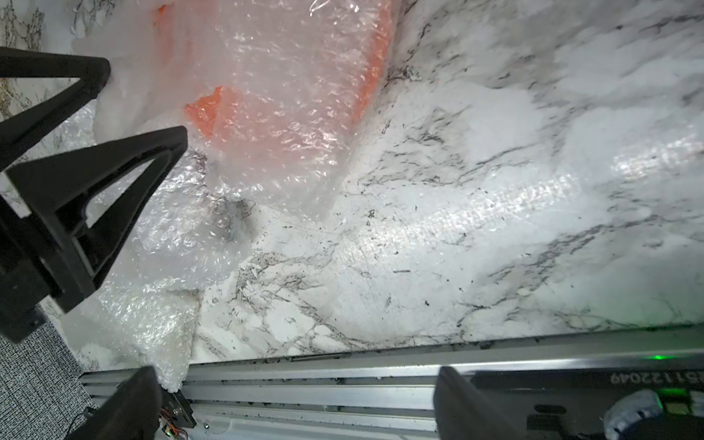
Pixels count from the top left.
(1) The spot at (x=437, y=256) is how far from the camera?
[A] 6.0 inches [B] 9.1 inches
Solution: [B]
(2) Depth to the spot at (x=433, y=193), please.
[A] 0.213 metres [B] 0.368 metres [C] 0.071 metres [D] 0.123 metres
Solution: [A]
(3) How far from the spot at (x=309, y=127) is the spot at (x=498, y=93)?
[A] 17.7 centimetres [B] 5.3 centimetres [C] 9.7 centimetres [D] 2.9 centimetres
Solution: [C]
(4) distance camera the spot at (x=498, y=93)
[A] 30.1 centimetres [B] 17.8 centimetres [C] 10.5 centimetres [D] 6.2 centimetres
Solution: [B]
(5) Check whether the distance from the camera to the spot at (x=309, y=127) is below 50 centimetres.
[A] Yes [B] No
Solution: [A]
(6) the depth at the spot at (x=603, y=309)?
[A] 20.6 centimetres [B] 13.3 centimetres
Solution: [A]
